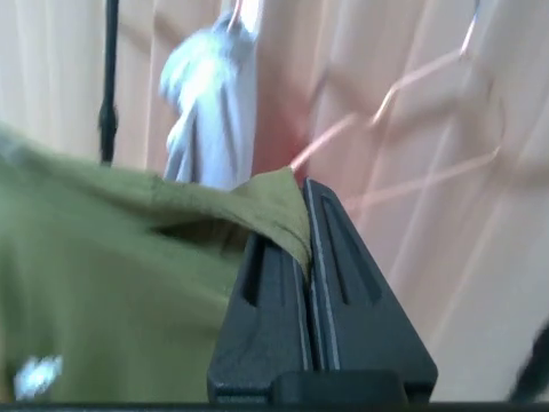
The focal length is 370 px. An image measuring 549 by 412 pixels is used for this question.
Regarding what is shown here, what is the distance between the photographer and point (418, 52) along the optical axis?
20.35 inches

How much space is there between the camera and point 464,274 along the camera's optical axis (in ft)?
1.969

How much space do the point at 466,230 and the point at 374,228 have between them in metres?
0.141

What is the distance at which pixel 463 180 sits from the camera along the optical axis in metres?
0.557

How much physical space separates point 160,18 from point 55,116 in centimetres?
38.3

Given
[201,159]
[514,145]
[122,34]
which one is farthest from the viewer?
[122,34]

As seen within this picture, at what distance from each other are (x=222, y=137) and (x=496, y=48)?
0.388m

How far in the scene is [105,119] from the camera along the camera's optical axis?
748 mm

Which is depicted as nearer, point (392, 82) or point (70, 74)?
point (392, 82)

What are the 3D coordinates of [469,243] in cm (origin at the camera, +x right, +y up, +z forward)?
(31.0, -5.9, 58.3)

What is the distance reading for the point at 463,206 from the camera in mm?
569

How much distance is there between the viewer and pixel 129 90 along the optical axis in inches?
29.76

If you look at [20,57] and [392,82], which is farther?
[20,57]

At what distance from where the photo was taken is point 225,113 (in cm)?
34.7

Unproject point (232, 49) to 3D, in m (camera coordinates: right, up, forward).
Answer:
(-0.042, 0.159, 0.374)

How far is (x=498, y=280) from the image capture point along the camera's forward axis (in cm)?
58.1

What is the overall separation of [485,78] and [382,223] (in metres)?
0.262

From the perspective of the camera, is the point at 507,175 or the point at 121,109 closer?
the point at 507,175

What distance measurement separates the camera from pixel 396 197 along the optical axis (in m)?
0.601

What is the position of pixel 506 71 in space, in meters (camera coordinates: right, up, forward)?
(0.309, 0.179, 0.488)

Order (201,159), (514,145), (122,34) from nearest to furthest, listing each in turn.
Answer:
(201,159), (514,145), (122,34)

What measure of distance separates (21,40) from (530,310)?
1.169 metres

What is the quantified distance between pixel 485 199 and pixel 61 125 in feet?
2.969
